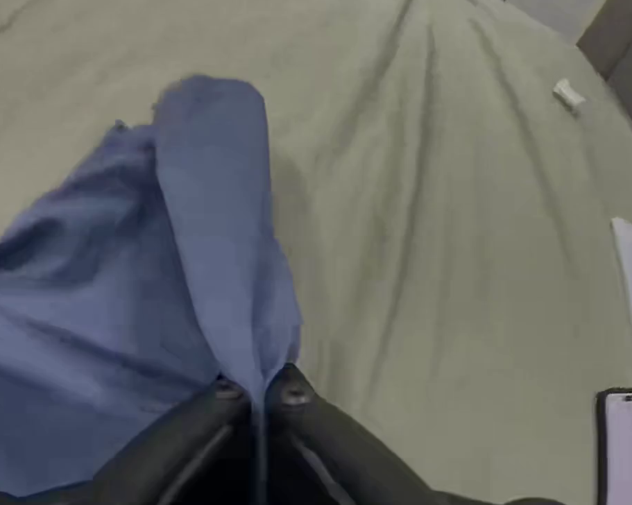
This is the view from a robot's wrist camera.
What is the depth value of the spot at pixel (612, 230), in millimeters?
about 344 millimeters

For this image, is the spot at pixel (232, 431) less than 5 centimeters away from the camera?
no

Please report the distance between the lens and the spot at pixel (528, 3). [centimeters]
about 216.7 centimeters

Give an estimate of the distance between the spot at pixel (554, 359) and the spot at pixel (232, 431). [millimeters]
about 239 millimeters

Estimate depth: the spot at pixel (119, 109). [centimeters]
about 20.2 centimeters

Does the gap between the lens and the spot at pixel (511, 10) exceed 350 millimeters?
yes

